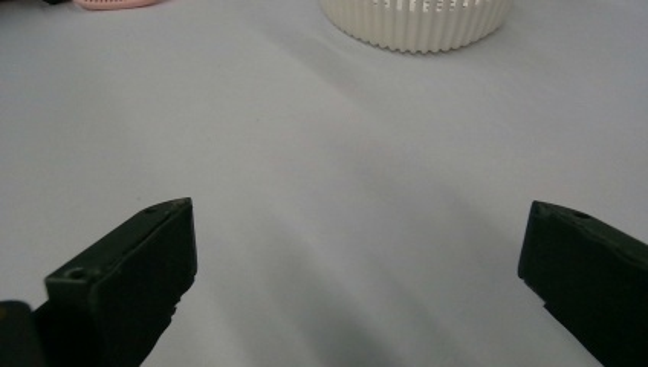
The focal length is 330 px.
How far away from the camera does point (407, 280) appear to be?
0.144 meters

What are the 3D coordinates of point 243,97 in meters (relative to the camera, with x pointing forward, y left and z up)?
(0.225, 0.054, 0.058)

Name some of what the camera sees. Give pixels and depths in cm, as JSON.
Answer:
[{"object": "basket", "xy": [416, 23], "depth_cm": 20.7}]

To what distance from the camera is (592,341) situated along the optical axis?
0.228 ft

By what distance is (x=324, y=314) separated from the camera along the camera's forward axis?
14.0 cm

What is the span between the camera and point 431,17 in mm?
201

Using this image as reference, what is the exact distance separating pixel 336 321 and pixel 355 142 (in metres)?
0.097

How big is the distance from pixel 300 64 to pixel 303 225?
0.128m

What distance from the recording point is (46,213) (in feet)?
0.616

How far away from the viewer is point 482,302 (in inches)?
5.33

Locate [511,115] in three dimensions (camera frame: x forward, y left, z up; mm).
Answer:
(189, -108, 39)

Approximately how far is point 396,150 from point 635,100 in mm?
137

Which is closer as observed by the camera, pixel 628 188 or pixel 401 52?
pixel 628 188

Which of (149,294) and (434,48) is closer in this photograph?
(149,294)

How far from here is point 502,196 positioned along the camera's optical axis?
0.529 ft

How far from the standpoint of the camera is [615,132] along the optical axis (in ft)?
0.575

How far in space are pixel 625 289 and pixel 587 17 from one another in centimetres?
25.2

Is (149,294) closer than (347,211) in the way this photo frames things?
Yes
